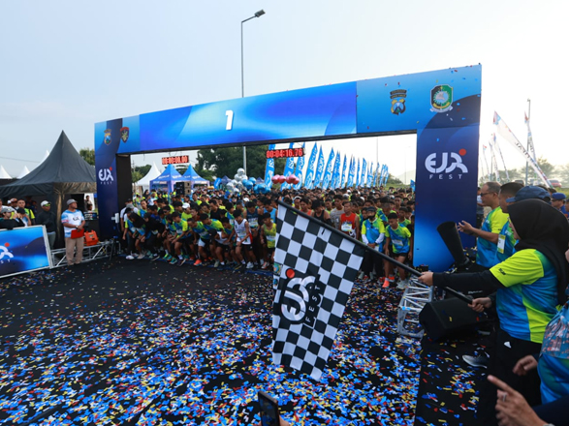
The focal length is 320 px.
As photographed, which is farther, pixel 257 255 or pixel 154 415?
pixel 257 255

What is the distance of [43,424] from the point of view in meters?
3.05

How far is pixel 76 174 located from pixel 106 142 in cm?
372

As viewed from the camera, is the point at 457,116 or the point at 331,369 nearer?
the point at 331,369

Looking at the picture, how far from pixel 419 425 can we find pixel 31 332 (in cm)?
568

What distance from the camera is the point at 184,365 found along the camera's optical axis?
13.3 feet

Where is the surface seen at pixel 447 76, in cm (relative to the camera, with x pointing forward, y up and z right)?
(615, 260, 309)

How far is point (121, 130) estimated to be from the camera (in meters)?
10.5

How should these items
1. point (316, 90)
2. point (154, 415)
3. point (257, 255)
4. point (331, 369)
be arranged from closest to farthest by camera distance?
1. point (154, 415)
2. point (331, 369)
3. point (316, 90)
4. point (257, 255)

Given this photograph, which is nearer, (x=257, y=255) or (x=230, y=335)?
(x=230, y=335)

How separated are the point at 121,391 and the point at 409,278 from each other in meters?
5.58

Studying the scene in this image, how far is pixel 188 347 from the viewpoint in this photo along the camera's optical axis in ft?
14.8

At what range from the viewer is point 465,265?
4993mm

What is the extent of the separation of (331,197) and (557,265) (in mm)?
13501

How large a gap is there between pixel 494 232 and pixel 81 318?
22.2 feet

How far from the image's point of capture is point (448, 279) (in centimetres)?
261

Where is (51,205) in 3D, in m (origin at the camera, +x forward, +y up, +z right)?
(12.39, 0.30, -9.21)

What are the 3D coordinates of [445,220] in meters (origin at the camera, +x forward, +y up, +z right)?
(6.34, -0.13, 3.12)

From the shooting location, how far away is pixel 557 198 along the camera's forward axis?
7.52m

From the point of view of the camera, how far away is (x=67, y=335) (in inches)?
195

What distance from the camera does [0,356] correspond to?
170 inches

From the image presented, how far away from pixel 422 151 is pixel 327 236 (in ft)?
16.0

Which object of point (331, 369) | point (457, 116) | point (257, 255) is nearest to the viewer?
point (331, 369)
